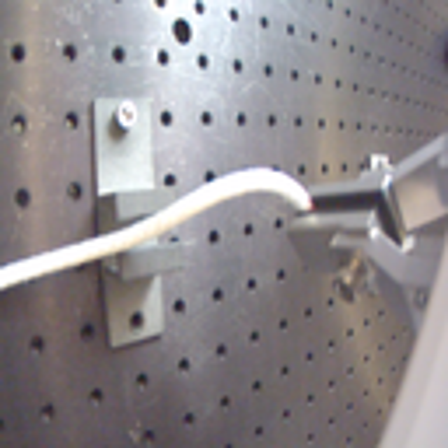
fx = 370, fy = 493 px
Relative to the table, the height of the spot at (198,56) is 0.0 centimeters.
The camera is 17.1 centimeters above the table.
